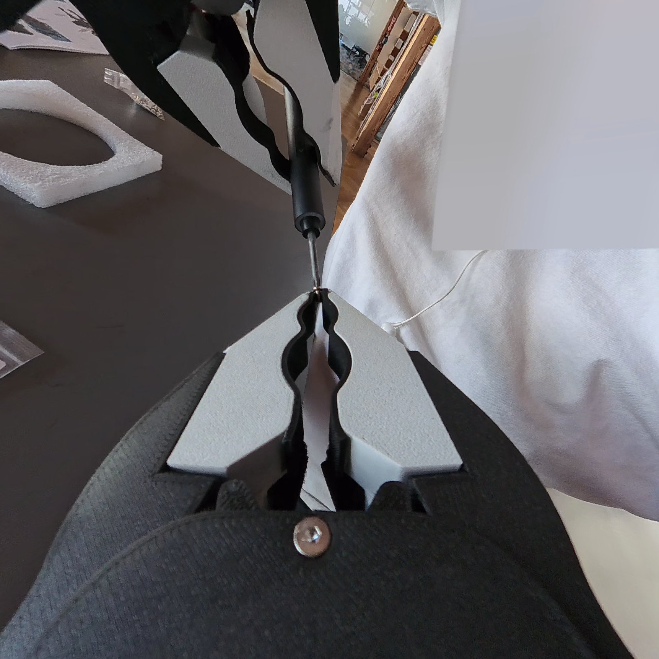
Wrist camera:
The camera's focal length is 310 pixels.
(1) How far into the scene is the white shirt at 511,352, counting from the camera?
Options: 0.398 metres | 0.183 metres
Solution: 0.183 metres
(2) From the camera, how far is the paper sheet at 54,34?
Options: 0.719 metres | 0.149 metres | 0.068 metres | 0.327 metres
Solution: 0.327 metres
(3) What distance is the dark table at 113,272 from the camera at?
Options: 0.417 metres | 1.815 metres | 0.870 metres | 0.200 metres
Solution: 0.200 metres
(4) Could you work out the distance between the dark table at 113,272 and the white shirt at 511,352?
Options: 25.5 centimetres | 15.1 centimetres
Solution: 25.5 centimetres
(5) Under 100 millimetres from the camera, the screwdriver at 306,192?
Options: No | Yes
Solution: No
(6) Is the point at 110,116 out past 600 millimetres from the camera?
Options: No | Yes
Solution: No
